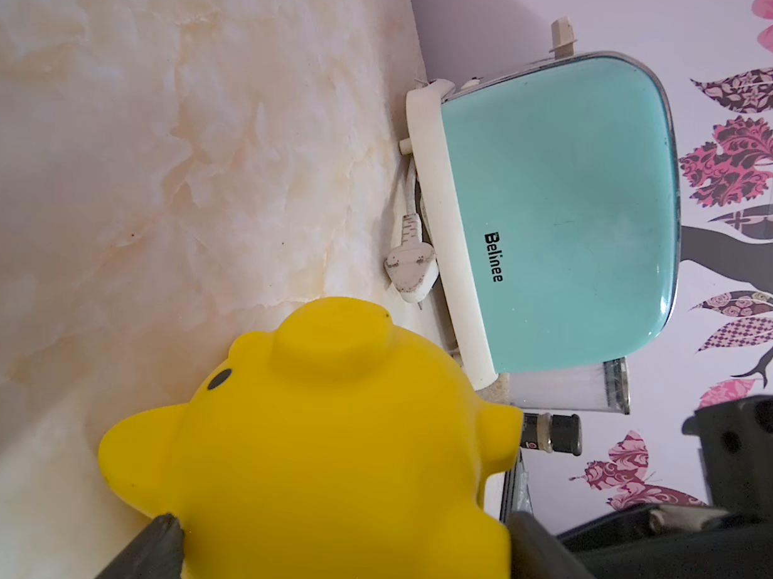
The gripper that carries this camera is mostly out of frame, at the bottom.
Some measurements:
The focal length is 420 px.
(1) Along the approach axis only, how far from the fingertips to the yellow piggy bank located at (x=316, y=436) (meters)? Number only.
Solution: 0.011
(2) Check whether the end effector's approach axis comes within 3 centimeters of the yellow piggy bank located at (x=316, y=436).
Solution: Yes.
